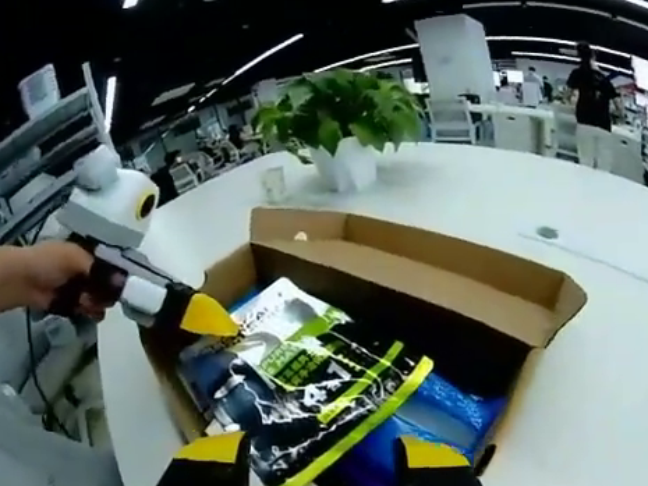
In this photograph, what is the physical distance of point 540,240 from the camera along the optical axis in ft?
1.131

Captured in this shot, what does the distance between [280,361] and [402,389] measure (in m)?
0.080

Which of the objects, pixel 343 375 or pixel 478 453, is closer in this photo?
pixel 478 453

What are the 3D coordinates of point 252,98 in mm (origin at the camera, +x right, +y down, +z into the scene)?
(-1536, -3327, 5948)

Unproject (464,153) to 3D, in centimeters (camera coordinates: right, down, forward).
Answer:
(44.2, -30.2, 84.1)

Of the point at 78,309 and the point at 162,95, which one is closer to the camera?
the point at 78,309

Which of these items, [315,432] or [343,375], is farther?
[343,375]

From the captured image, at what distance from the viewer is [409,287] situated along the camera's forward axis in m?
0.187

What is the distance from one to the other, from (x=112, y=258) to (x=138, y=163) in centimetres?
647.5

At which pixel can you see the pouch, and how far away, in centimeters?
[307,386], 15.6 centimeters

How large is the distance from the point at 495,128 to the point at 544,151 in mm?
625

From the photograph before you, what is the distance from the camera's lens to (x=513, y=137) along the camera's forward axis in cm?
239.9

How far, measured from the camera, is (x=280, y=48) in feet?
16.305

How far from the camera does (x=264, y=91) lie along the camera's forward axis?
19.483 ft

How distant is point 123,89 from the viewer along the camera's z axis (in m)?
3.767

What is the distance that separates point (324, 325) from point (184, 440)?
0.174 m

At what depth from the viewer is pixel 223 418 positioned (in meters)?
0.147

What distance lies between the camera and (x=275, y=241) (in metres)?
0.334

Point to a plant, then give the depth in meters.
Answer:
(342, 117), 0.565 meters
